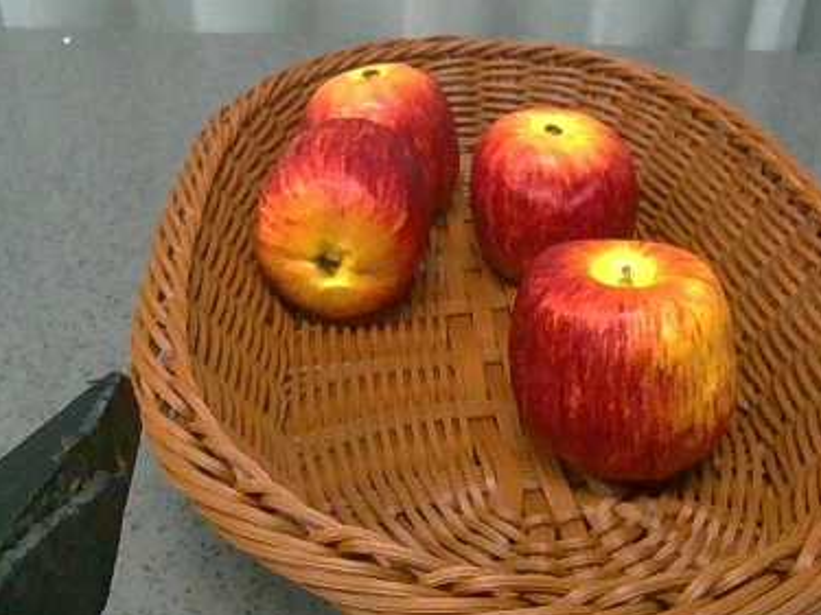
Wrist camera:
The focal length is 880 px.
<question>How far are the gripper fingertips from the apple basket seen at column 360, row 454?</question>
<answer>189 mm, roughly.</answer>
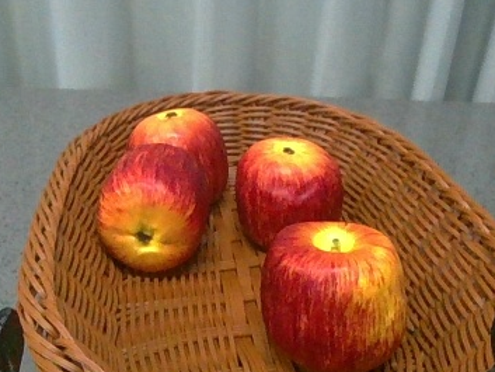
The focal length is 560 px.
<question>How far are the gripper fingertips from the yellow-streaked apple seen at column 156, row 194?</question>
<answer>208 mm, roughly.</answer>
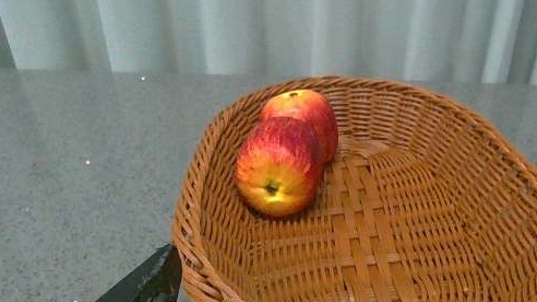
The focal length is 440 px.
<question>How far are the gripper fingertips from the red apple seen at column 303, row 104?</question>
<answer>278 mm, roughly.</answer>
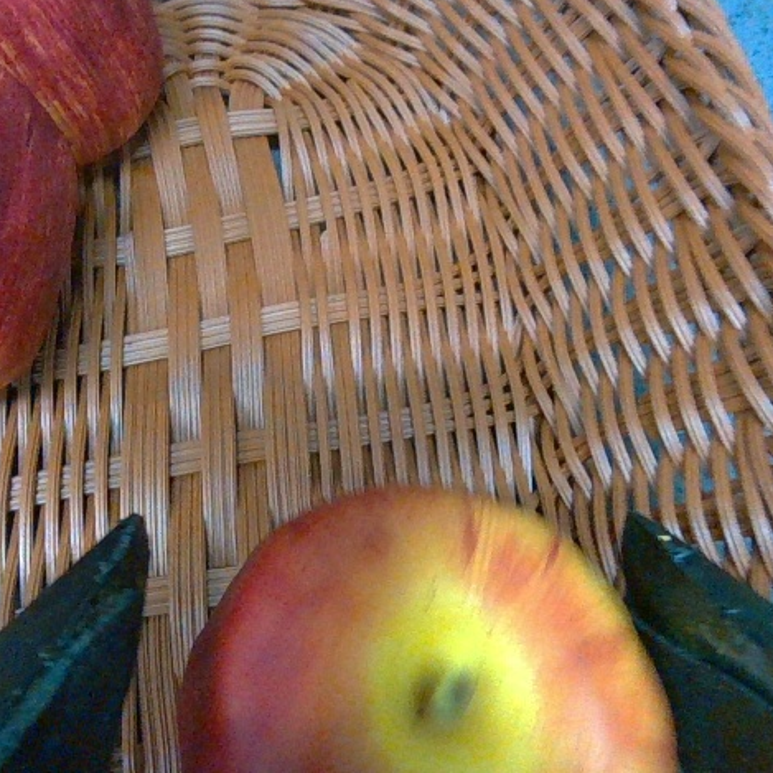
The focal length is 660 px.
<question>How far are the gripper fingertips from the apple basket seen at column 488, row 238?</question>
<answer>109 mm, roughly.</answer>
